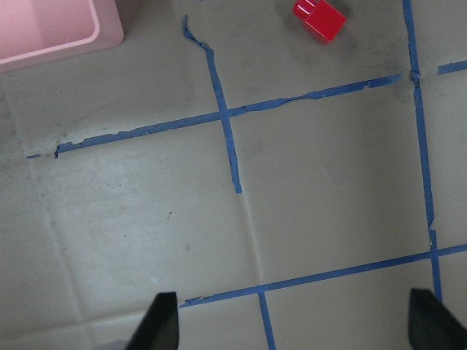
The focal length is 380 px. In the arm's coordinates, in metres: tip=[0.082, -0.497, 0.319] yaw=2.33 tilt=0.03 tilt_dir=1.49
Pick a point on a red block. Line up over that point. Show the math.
Red block: at (323, 21)
Where the gripper would land: (267, 173)
Error right in the image ≈ 0.065 m
Error up in the image ≈ 0.176 m
Image right, in the arm's axes = (cos(yaw), sin(yaw)) = (cos(2.33), sin(2.33)) = (-0.688, 0.725)
Image up, in the arm's axes = (-sin(yaw), cos(yaw)) = (-0.725, -0.688)
Move = error right · image right + error up · image up = 0.065 · (-0.688, 0.725) + 0.176 · (-0.725, -0.688) = (-0.172, -0.074) m
Target = tip + move = (0.082, -0.497) + (-0.172, -0.074) = (-0.090, -0.571) m
Length of the move = √((-0.172)² + (-0.074)²) = 0.187 m
Lined up before moving (within 0.02 m)? 0.187 ≥ 0.02, so no
